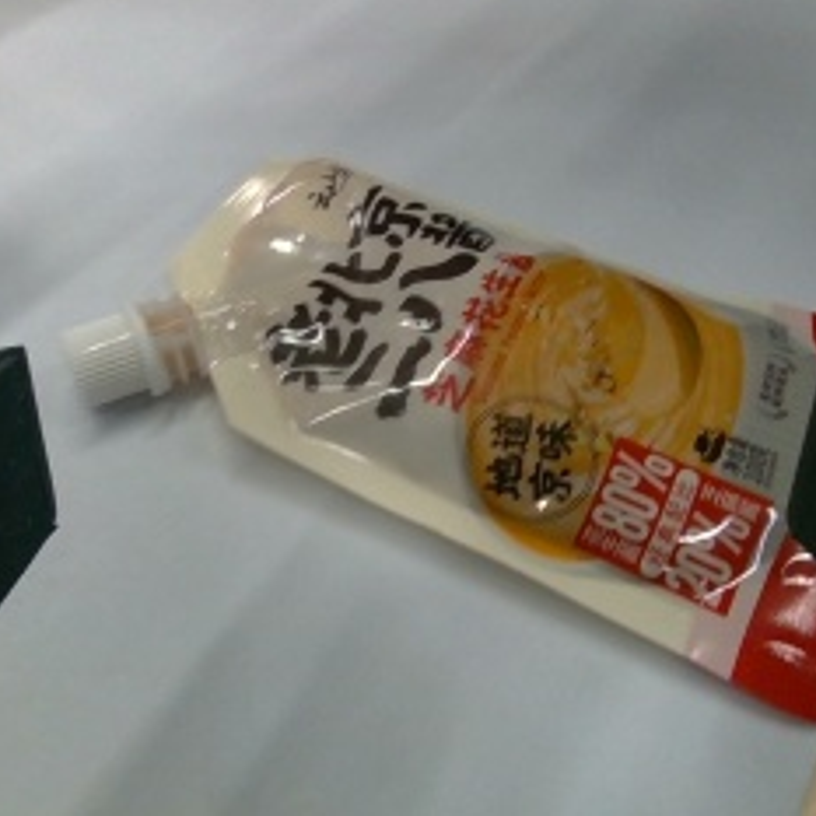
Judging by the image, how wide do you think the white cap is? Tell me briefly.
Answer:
Close to 1.7 cm.
